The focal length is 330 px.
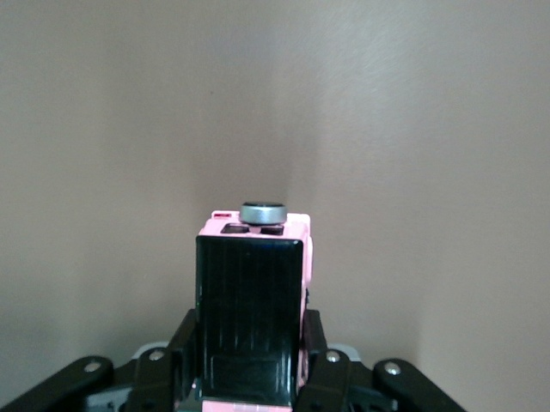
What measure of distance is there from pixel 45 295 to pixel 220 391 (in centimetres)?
15.4

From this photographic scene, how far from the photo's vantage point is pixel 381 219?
0.688ft

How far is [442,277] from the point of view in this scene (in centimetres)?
21.2

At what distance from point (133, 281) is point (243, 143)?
115 millimetres

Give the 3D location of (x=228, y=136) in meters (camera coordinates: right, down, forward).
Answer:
(-0.031, -0.045, 0.208)

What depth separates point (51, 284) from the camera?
0.217 meters

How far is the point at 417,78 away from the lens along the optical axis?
203mm

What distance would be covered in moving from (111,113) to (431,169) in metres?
0.204

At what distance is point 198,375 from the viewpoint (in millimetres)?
137

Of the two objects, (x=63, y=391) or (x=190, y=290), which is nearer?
(x=63, y=391)

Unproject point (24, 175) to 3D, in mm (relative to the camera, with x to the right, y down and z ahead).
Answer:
(-163, -21, 212)

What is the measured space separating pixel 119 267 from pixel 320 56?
0.609 feet

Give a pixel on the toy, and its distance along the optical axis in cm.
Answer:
[250, 300], 13.6 cm

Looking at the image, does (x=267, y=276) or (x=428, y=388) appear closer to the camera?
(x=428, y=388)

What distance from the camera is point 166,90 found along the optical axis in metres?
0.207

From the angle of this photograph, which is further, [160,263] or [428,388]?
[160,263]

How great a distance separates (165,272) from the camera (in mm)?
215

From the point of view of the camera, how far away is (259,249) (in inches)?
5.29
